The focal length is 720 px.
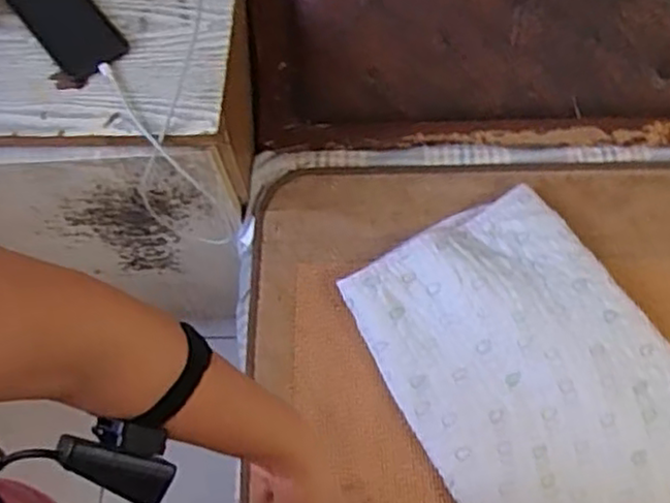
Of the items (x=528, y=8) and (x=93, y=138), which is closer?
(x=93, y=138)

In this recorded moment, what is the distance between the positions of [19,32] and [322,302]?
0.488m

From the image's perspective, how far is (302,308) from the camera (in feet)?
3.051

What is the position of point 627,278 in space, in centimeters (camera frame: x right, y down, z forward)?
(38.8, 3.5, 95.7)

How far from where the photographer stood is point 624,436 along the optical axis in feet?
2.736

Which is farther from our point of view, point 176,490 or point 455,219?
point 176,490

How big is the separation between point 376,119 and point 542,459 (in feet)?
1.608

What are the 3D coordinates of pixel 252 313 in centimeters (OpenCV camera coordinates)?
(-10.6, 7.9, 94.0)

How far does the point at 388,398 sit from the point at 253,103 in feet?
1.458

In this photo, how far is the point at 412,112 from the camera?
1.004m

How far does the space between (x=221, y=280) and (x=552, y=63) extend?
1.954 ft

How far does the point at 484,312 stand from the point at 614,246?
0.219 m

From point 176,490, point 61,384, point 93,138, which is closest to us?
point 61,384

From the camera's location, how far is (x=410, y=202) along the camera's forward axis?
0.963 metres

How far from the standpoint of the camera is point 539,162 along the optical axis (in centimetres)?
100.2

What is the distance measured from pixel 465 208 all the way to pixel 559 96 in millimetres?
209

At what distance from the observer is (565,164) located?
3.275ft

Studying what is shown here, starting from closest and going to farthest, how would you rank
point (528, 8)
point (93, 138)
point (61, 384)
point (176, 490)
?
point (61, 384) → point (93, 138) → point (528, 8) → point (176, 490)

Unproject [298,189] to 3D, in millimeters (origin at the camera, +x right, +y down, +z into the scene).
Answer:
(-49, -85, 978)

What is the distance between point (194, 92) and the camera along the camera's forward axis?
80.1cm

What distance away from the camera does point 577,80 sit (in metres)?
0.972

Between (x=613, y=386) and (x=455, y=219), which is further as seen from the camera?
(x=455, y=219)

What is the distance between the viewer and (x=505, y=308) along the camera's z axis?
0.872m
